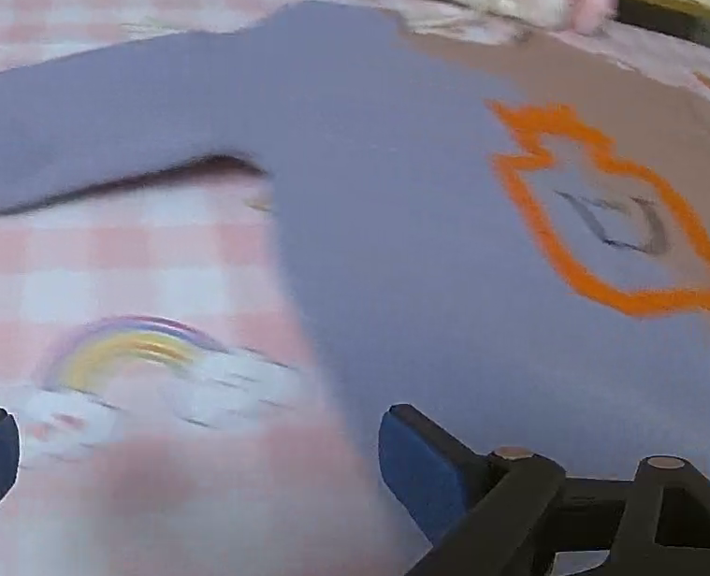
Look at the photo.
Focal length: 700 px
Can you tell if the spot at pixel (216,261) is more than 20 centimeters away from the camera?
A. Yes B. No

A.

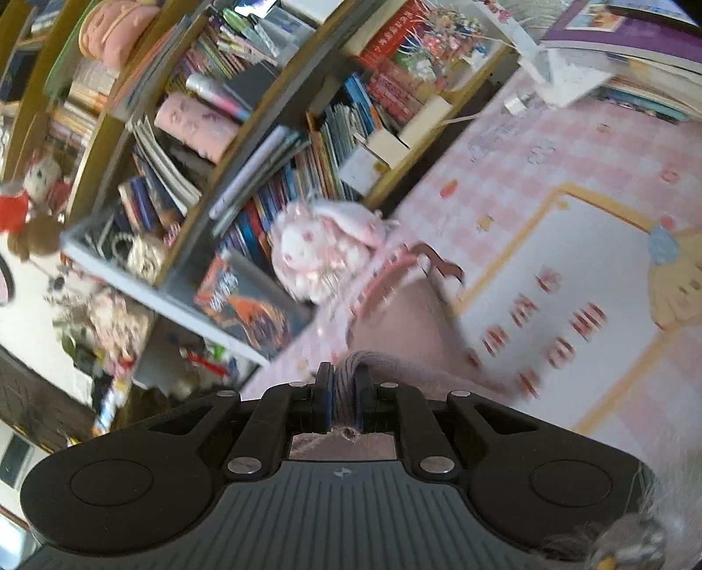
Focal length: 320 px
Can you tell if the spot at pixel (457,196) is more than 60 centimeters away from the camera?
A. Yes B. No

B.

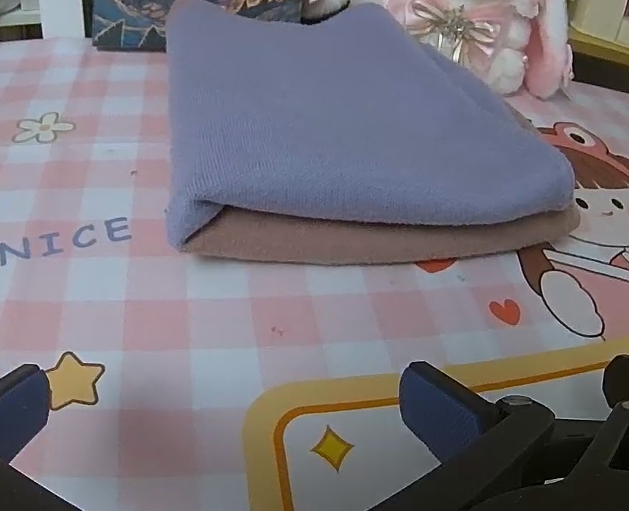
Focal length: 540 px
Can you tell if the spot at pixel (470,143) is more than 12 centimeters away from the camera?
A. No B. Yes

B.

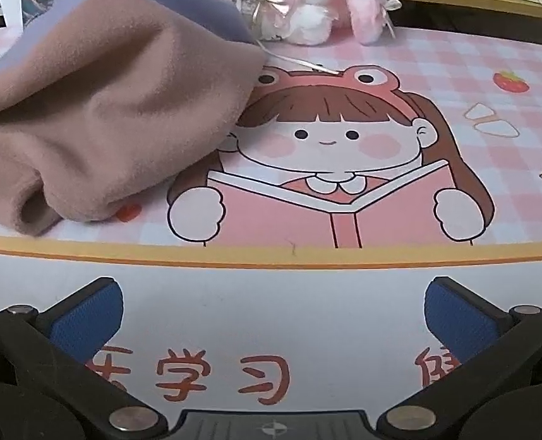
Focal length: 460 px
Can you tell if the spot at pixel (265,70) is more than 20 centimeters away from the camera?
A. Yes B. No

A.

